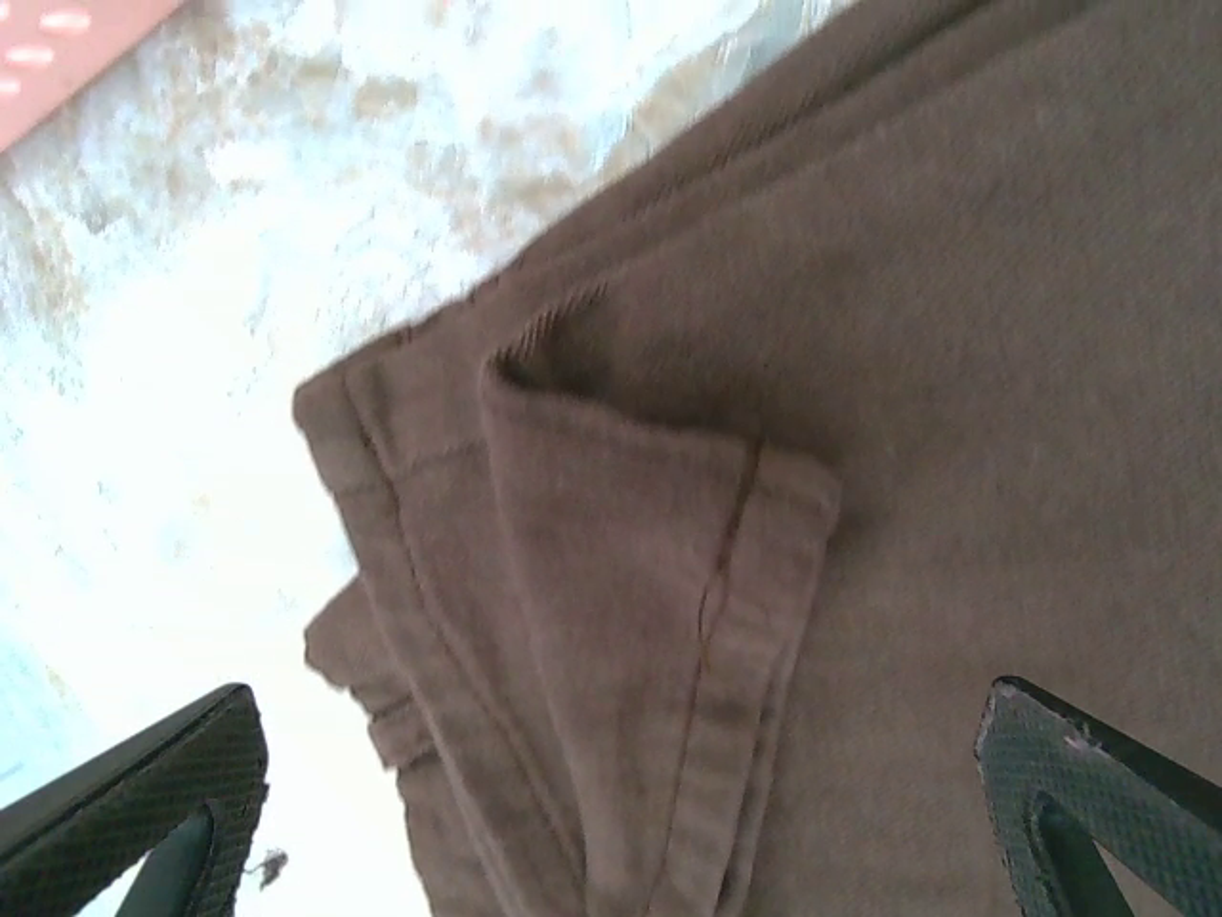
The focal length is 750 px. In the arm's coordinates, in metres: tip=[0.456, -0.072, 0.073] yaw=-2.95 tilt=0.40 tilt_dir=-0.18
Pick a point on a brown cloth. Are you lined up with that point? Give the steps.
Brown cloth: pixel (829, 430)
Where the gripper would land: (737, 533)
Offset right in the picture ≈ 0.019 m
Offset up in the picture ≈ 0.028 m
Picture right, in the arm's axes = (cos(yaw), sin(yaw)) = (cos(-2.95), sin(-2.95)) = (-0.982, -0.190)
Picture up, in the arm's axes = (-sin(yaw), cos(yaw)) = (0.190, -0.982)
Move = offset right × picture right + offset up × picture up = 0.019 × (-0.982, -0.190) + 0.028 × (0.190, -0.982) = (-0.013, -0.031) m
New position = tip + move = (0.456, -0.072) + (-0.013, -0.031) = (0.443, -0.103) m
Length of the move = √((-0.013)² + (-0.031)²) = 0.034 m
Lined up (within 0.02 m)? 0.034 ≥ 0.02, so no
